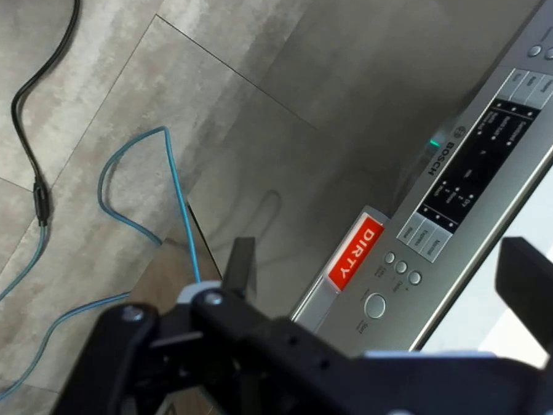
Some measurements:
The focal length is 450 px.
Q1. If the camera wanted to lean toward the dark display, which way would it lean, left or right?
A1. right

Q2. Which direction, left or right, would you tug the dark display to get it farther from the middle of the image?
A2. right

